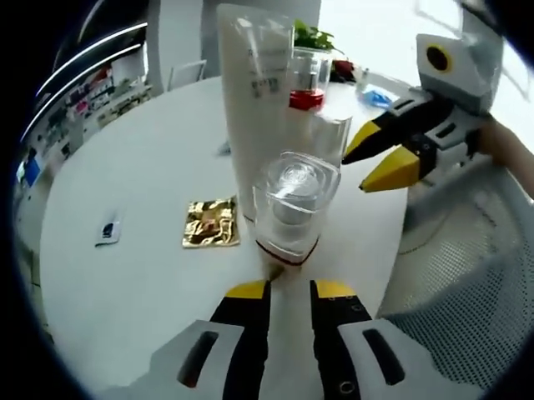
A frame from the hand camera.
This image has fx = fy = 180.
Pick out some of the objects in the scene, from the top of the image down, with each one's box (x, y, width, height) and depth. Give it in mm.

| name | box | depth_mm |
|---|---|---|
| clear cup | [290, 47, 42, 64] | 97 |
| white chair | [167, 60, 39, 31] | 725 |
| blue plastic wrapper | [361, 90, 32, 19] | 558 |
| clear cup | [305, 108, 47, 60] | 105 |
| gold foil packet | [182, 197, 57, 51] | 182 |

